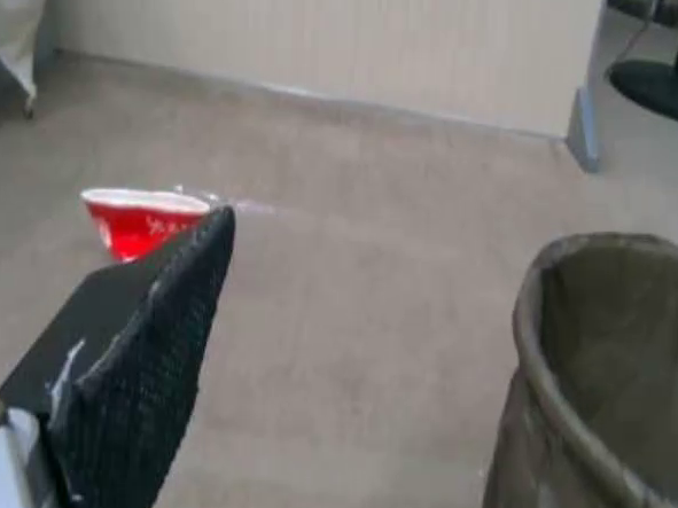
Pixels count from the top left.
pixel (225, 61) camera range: 1258 mm
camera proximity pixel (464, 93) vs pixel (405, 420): pixel (405, 420)
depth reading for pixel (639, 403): 455 mm
